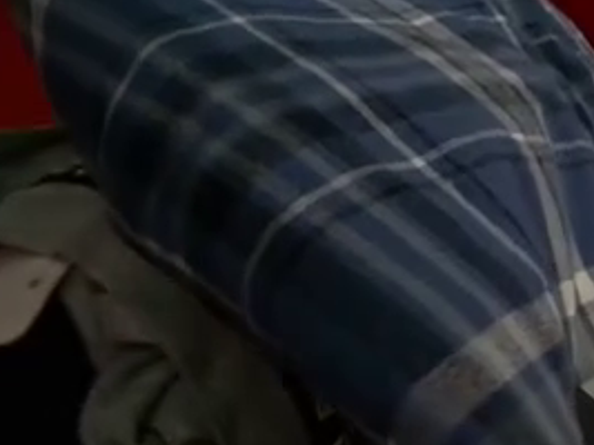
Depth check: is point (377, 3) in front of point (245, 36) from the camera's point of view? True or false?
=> false
